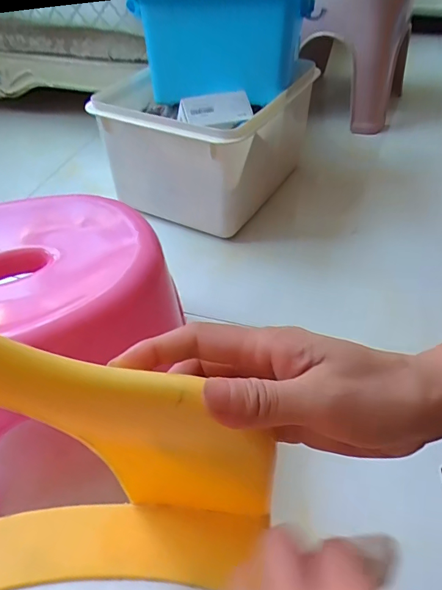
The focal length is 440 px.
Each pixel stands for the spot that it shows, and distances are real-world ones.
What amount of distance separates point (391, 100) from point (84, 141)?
86.1 centimetres

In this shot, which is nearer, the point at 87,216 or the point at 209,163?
the point at 87,216

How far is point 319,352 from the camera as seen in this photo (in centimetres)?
19.0

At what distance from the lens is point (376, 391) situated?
0.18 metres

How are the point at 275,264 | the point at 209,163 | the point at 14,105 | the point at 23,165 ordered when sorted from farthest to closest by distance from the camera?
1. the point at 23,165
2. the point at 14,105
3. the point at 275,264
4. the point at 209,163

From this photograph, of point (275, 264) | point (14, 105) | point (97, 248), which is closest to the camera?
point (97, 248)

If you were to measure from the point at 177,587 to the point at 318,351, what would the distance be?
142 millimetres

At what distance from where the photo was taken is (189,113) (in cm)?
64.0

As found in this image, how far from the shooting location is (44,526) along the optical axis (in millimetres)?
240

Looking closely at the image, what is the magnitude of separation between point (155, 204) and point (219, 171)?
16.5 centimetres

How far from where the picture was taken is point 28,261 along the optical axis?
0.41 meters

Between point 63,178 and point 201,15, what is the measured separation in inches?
18.84

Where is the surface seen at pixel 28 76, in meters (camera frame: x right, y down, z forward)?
(-0.453, -0.516, 1.032)

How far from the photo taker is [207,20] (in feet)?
2.48

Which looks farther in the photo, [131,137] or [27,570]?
[131,137]

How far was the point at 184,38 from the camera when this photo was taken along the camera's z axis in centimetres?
85.6

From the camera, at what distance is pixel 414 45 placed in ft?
3.31

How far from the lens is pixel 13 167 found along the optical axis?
1.27 metres

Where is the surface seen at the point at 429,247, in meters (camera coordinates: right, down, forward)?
(0.506, -0.115, 1.063)

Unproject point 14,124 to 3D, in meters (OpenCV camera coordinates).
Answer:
(-0.560, -0.462, 1.188)

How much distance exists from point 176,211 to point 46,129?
649mm

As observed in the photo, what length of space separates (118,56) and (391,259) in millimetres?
764

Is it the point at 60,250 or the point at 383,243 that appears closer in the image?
the point at 60,250
